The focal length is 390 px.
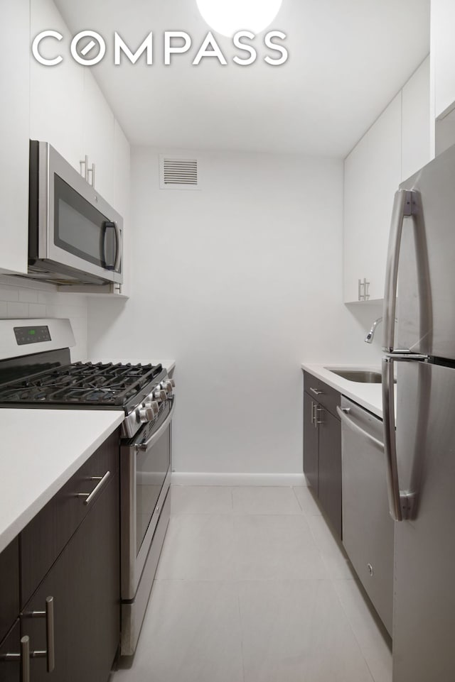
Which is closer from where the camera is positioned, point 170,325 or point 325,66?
point 325,66

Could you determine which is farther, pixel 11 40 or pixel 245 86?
pixel 245 86

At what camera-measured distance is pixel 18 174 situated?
1.20 m

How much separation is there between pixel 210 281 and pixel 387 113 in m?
1.48

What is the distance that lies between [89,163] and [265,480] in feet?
7.68

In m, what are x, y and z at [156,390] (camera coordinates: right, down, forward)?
(-0.31, 0.22, 1.71)

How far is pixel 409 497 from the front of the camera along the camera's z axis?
953 millimetres

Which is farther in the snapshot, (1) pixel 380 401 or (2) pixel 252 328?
(2) pixel 252 328

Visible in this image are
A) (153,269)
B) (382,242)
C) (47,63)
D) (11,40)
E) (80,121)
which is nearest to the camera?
(11,40)

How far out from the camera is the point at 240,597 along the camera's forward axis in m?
1.69

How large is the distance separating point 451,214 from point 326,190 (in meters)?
2.26

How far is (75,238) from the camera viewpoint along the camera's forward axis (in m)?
1.54

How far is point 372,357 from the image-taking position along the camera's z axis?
114 inches

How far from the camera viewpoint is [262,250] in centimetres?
284

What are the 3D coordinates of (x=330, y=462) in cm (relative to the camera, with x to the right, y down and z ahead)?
(57, 67, 213)

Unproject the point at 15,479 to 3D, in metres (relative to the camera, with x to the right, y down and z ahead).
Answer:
(-0.40, 0.26, 0.72)

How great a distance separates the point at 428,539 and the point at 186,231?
2418 millimetres

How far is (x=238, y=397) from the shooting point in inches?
113

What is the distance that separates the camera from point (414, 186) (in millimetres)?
939

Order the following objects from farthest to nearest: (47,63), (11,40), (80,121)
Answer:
(80,121) > (47,63) > (11,40)

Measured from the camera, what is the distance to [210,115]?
2.29 meters

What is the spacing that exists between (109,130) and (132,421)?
5.83ft

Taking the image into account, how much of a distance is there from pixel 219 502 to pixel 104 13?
2.66 m
